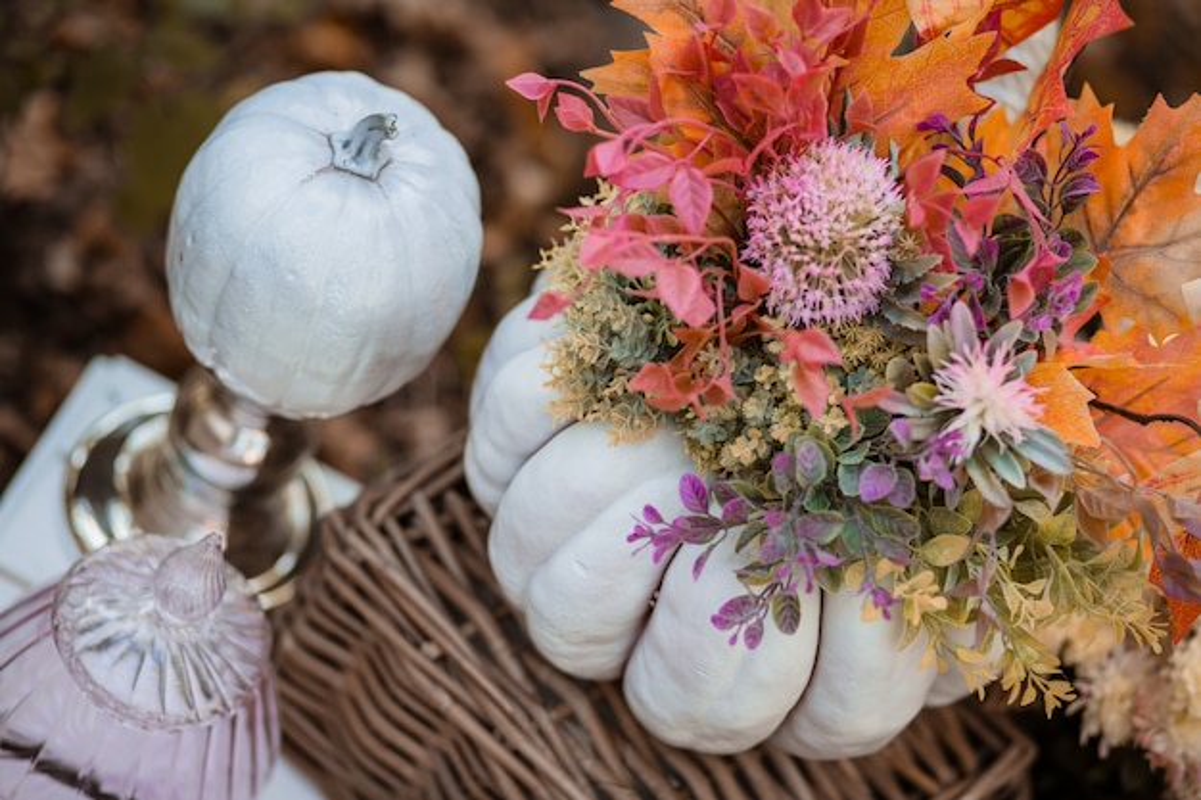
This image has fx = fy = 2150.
Question: Can you tell me which is farther away, the white flower located at x=985, y=396 or the pink glass lid located at x=162, y=632?
Answer: pink glass lid

Question: In this picture, how far from the camera is the dried flower located at x=824, y=233? (in mm) Roughly is fine. Leave out the unit.
Answer: 780

Question: Report the depth value at the white pumpkin located at x=664, y=599. (in mm) Roughly is fine. Leave out the unit.
Answer: 851

Question: Are the camera and the silver metal stand base located at x=202, y=482 separated by more than 2500 millimetres? True or false?
Answer: False

Question: Compute the depth of the point at x=624, y=75 in camera coordinates. (in mm) Roughly is fine. Leave out the unit.
Answer: 822

Question: Is the point at x=225, y=332 more distant from the camera than 400 millimetres? True or false?
Answer: True

